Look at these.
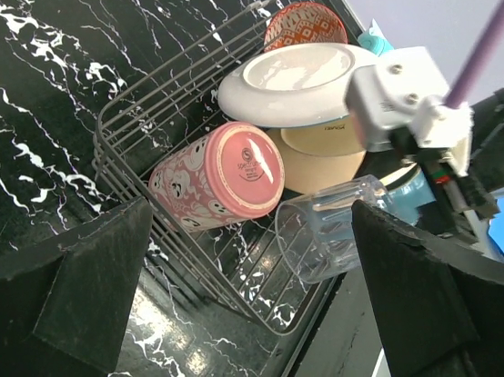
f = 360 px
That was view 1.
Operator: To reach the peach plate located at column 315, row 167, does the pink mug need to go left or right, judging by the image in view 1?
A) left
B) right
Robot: B) right
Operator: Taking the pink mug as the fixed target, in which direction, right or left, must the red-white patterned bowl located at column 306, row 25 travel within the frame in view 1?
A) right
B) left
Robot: B) left
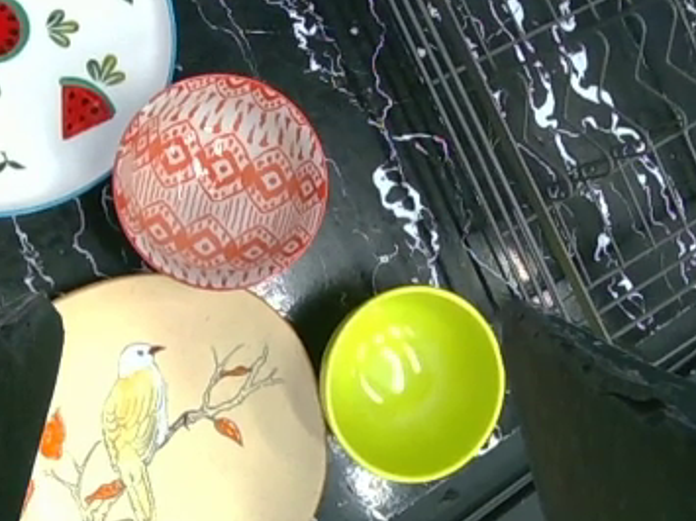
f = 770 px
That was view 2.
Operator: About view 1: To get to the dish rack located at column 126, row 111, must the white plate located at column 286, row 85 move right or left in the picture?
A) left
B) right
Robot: A) left
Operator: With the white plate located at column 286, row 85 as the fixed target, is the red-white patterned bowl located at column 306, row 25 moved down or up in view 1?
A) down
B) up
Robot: A) down
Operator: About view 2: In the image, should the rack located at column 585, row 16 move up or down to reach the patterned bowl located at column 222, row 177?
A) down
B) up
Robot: A) down
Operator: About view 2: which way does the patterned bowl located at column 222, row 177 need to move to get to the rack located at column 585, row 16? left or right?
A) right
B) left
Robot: A) right
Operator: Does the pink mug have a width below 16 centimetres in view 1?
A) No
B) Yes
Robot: B) Yes
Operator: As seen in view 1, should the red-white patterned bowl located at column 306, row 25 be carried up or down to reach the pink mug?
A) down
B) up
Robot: A) down
